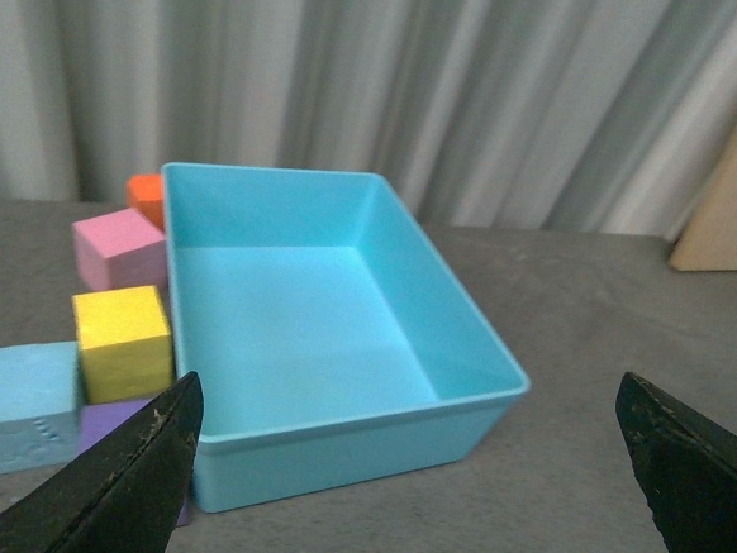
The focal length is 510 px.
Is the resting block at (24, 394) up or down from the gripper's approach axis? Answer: Down
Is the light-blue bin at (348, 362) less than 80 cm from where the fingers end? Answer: Yep
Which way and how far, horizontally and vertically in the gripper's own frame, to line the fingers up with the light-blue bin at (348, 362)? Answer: Left 19 mm, down 250 mm
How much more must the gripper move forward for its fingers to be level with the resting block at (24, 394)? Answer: Approx. 164 mm
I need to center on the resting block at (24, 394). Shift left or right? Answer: Left
